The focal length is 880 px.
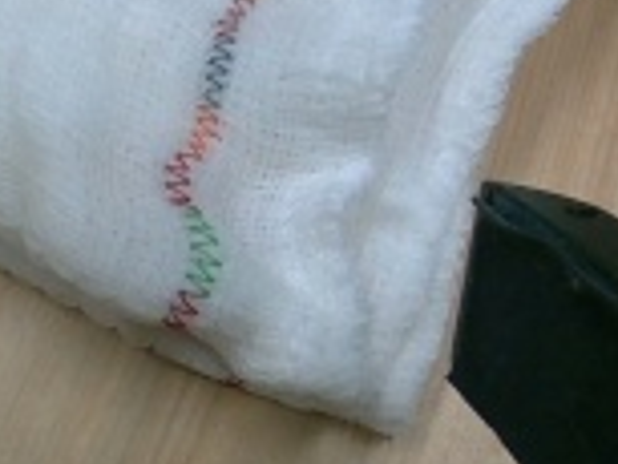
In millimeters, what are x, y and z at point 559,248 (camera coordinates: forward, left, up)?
(93, -23, -2)

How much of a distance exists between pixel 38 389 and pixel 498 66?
9.4cm

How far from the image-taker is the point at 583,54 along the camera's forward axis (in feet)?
0.61

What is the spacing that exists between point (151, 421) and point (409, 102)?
0.07 m

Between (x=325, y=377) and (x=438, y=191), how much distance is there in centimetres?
3.7

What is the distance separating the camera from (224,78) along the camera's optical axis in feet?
0.47

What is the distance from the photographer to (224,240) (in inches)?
5.23

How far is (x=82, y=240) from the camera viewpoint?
12.9 centimetres

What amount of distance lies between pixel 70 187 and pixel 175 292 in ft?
0.07

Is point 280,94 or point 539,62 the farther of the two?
point 539,62

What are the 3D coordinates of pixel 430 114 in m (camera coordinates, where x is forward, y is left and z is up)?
(0.153, -0.019, 0.019)

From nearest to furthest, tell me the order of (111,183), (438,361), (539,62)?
(111,183) < (438,361) < (539,62)

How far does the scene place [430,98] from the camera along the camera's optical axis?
154 millimetres

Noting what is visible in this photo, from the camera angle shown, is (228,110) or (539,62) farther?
(539,62)

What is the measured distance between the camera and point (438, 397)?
150 mm

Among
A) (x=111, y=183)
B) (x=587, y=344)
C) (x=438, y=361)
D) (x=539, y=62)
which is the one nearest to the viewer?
(x=587, y=344)

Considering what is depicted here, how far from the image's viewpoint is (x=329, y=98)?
0.14 meters

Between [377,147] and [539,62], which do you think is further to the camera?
[539,62]

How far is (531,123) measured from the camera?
0.583ft

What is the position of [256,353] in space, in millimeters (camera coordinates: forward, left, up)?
(132, 8, -18)

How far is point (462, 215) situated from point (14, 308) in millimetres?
77

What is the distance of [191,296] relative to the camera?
12.9cm

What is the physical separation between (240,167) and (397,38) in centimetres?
3.3
